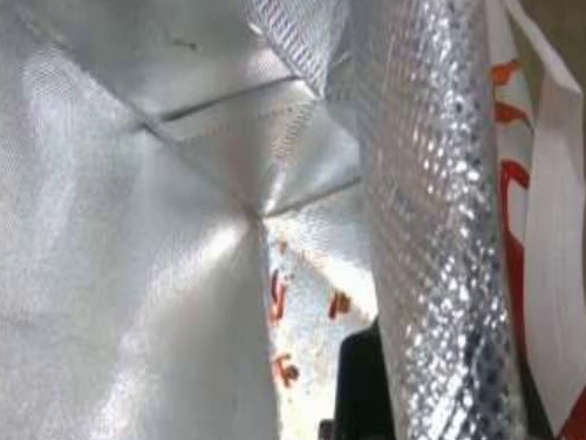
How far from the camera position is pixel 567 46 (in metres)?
1.068

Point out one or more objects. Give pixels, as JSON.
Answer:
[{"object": "white handle strap", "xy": [558, 262]}]

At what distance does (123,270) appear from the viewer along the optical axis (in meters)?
0.272

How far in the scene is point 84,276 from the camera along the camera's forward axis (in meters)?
0.260

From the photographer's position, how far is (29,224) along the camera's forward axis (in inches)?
9.71

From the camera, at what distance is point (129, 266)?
0.899ft

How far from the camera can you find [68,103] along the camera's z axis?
0.261 metres

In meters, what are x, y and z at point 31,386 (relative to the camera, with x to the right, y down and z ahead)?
(-0.104, 0.051, 0.240)

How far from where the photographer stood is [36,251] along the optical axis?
0.812 ft

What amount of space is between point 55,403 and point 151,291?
0.183 feet

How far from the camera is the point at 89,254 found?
0.263 metres

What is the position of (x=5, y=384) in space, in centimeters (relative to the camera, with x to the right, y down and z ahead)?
(-11.0, 4.9, 23.4)
